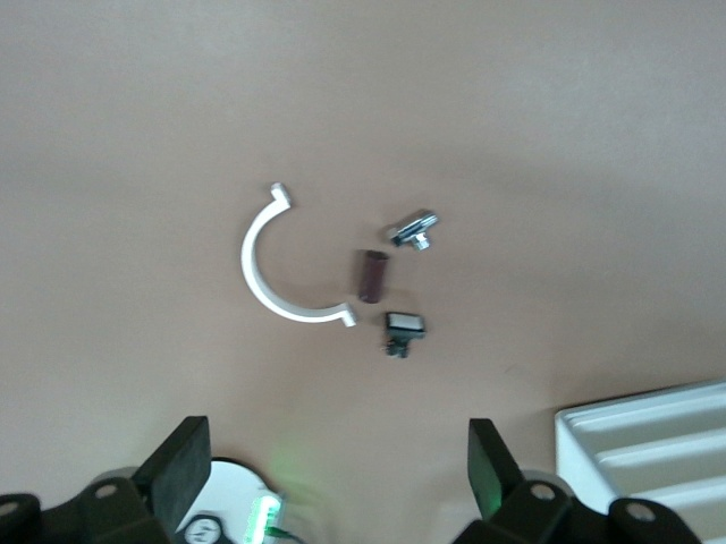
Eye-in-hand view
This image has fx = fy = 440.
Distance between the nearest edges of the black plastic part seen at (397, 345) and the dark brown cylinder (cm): 3.2 cm
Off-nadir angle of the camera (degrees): 23°
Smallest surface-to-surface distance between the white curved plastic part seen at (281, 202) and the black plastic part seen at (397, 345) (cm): 4.1 cm
